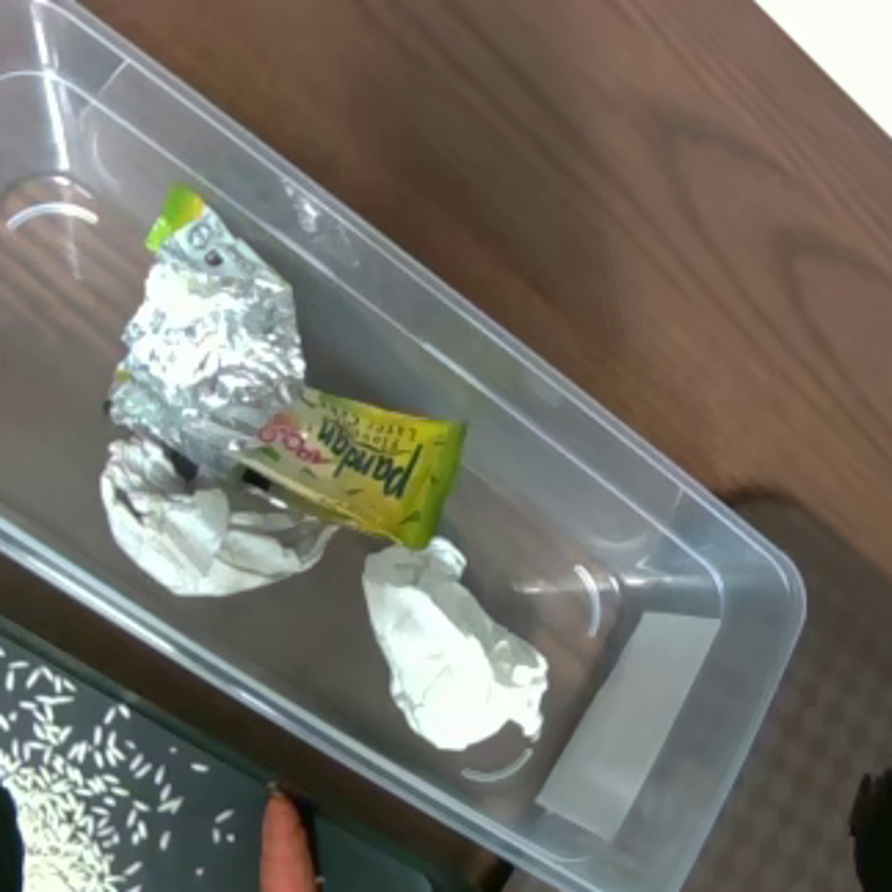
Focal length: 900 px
Measured side to side, is the yellow-green wrapper at pixel (x=365, y=459) larger than 1in?
Yes.

Camera distance of the yellow-green wrapper at pixel (x=365, y=459)?
Around 12.7in.

